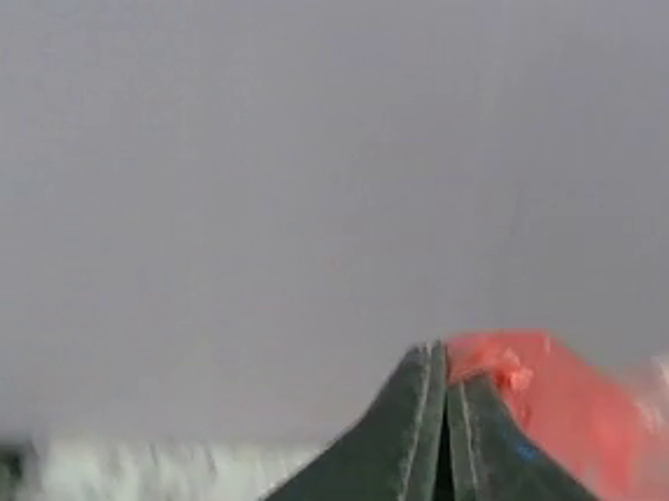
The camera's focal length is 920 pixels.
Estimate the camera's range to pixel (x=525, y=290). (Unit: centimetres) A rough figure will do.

The estimated depth of pixel (x=525, y=290) from the camera is 70 centimetres.

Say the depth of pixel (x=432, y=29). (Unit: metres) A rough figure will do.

The distance from the camera to pixel (x=432, y=29) is 0.55 metres.

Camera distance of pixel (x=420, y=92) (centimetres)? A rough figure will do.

From where the picture was taken, pixel (x=420, y=92) is about 58 centimetres away.

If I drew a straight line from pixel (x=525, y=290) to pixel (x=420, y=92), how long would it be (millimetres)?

The real-world distance between pixel (x=525, y=290) and pixel (x=420, y=92) is approximately 199 millimetres.

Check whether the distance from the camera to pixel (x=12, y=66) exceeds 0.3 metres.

Yes

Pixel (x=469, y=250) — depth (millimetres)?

The estimated depth of pixel (x=469, y=250) from the camera is 671 millimetres.

